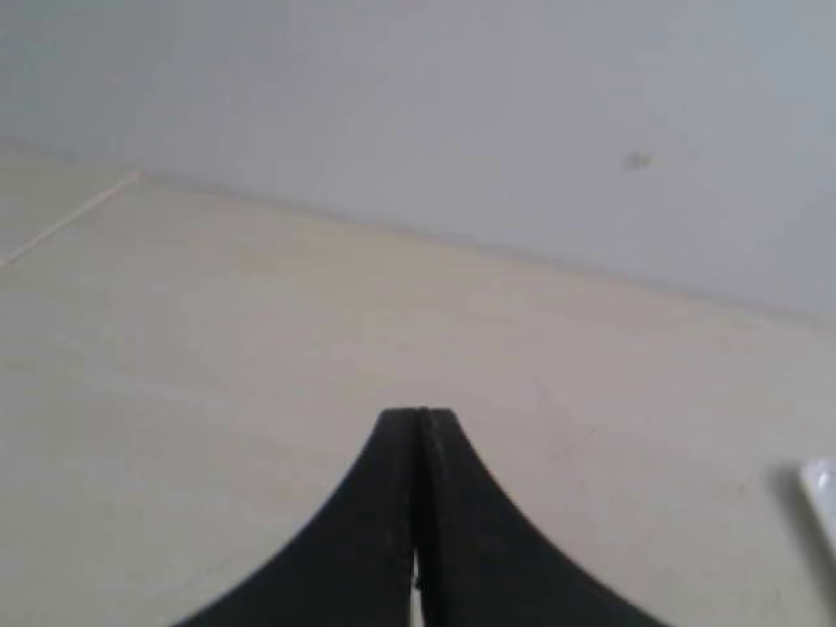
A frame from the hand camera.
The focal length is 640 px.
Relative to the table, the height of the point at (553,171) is 0.120 m.
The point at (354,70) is 0.177 m above the table.
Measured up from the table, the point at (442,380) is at 0.000 m.
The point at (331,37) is 0.201 m above the table.
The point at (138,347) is 0.000 m above the table.
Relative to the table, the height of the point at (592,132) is 0.164 m.
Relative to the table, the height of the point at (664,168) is 0.144 m.
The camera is 0.287 m above the table.
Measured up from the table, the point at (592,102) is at 0.191 m.
